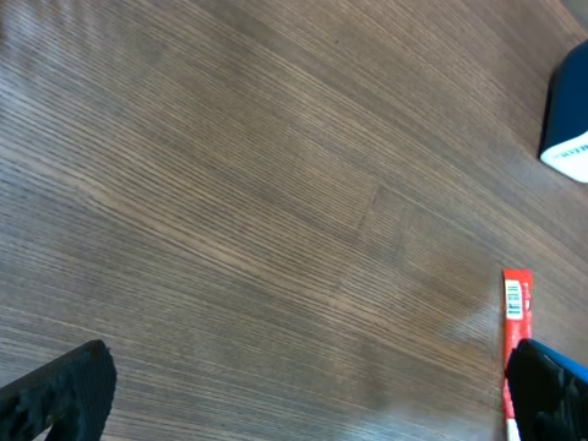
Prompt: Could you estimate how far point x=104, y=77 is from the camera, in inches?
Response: about 8.5 in

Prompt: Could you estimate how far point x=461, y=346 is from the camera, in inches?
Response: about 12.2 in

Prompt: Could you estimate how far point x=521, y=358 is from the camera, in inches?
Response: about 3.5 in

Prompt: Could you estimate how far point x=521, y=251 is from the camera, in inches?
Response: about 13.6 in

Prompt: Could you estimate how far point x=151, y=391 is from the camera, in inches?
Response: about 8.5 in

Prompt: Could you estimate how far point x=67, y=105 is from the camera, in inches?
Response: about 8.2 in

